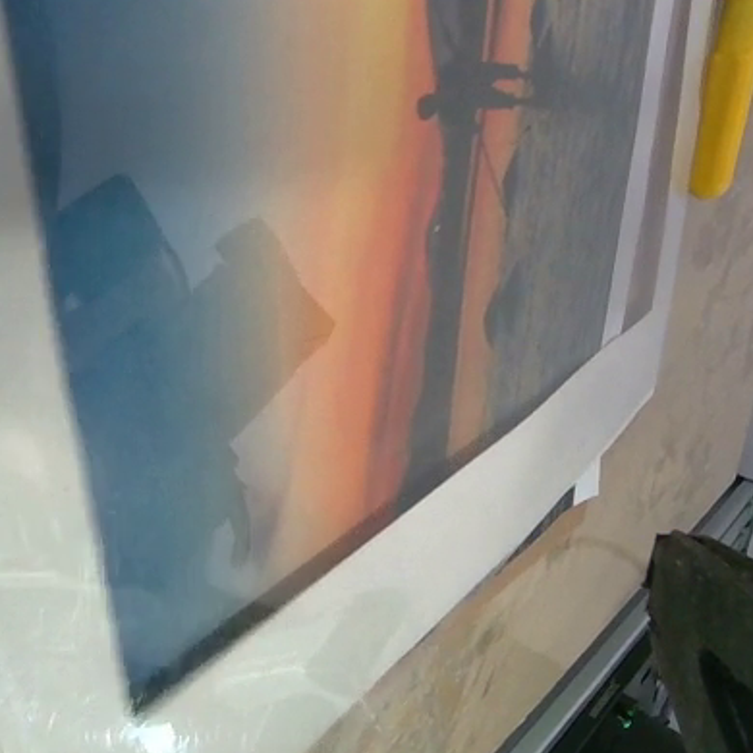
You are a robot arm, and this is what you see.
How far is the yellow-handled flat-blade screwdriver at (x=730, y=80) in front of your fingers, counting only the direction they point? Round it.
0.23 metres
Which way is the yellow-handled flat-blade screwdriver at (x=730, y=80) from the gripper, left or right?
Right
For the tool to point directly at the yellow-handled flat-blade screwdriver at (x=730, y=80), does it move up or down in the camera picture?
Up
